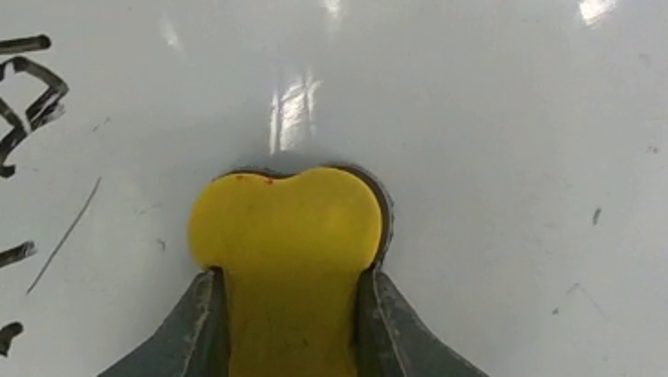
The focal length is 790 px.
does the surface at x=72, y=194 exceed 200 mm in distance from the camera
no
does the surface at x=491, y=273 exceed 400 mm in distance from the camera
no
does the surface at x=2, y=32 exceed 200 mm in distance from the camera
no
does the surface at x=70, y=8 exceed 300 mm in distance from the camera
no
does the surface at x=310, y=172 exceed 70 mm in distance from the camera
yes
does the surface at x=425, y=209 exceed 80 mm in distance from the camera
yes
